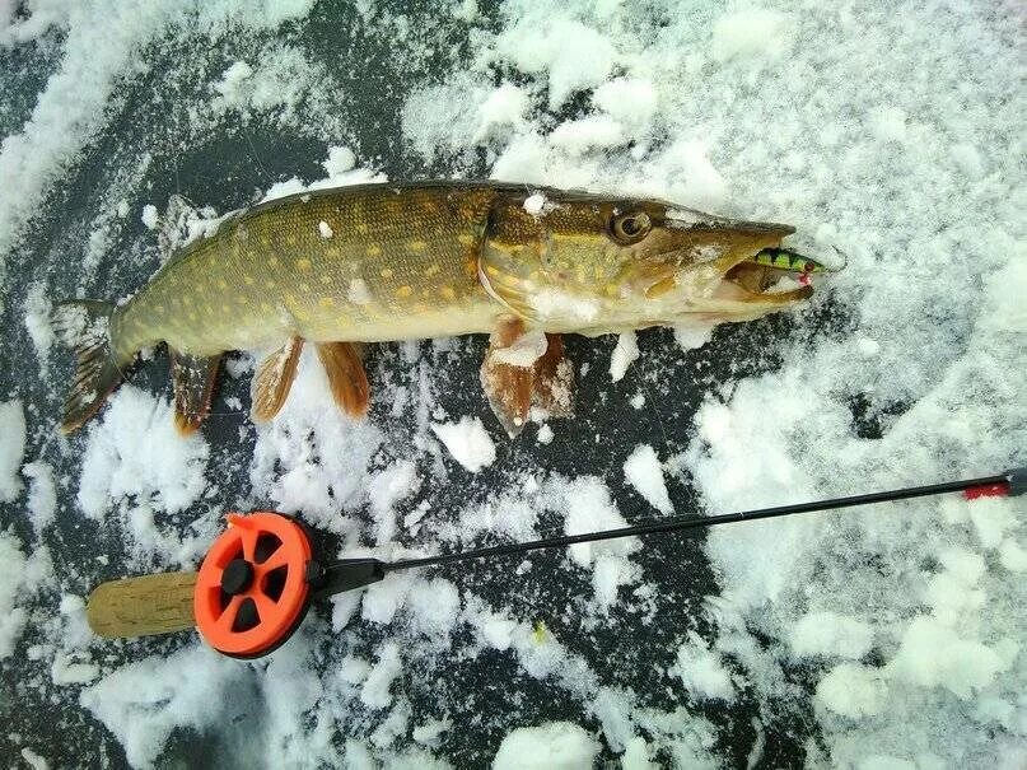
Determine the length of the black rod blank. [inches] -> Around 11.1 inches, longest side.
Looking at the picture, what's the actual width of the fishing reel at pixel (266, 582)? [inches] -> Maybe 2.8 inches.
length the pike fish please
[inches] -> Best guess, 15.8 inches.
